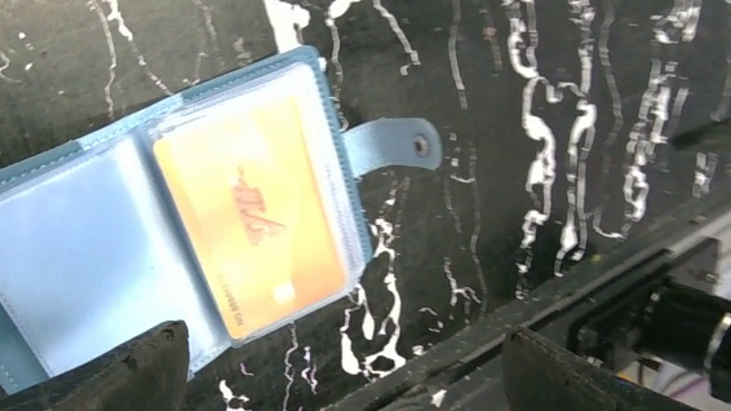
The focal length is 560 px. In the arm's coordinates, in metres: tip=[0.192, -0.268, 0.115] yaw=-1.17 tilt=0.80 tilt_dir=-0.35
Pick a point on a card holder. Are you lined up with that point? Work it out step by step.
Card holder: at (185, 220)
Spot straight below the gripper: (220, 260)
Error right in the image ~ -0.011 m
Error up in the image ~ 0.017 m
Image right, in the arm's axes = (cos(yaw), sin(yaw)) = (cos(-1.17), sin(-1.17)) = (0.390, -0.921)
Image up, in the arm's axes = (-sin(yaw), cos(yaw)) = (0.921, 0.390)
Move = error right * image right + error up * image up = -0.011 * (0.390, -0.921) + 0.017 * (0.921, 0.390) = (0.011, 0.017) m
New position = tip + move = (0.192, -0.268) + (0.011, 0.017) = (0.203, -0.251) m
Distance to move = sqrt(0.011**2 + 0.017**2) = 0.02025 m
Lined up (within 0.02 m)? 0.02025 >= 0.02, so no
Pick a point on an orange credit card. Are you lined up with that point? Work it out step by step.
Orange credit card: at (234, 162)
Spot straight below the gripper: (220, 260)
Error right in the image ~ 0.007 m
Error up in the image ~ 0.037 m
Image right, in the arm's axes = (cos(yaw), sin(yaw)) = (cos(-1.17), sin(-1.17)) = (0.390, -0.921)
Image up, in the arm's axes = (-sin(yaw), cos(yaw)) = (0.921, 0.390)
Move = error right * image right + error up * image up = 0.007 * (0.390, -0.921) + 0.037 * (0.921, 0.390) = (0.037, 0.008) m
New position = tip + move = (0.192, -0.268) + (0.037, 0.008) = (0.229, -0.260) m
Distance to move = sqrt(0.037**2 + 0.008**2) = 0.038 m
Lined up (within 0.02 m)? 0.038 >= 0.02, so no
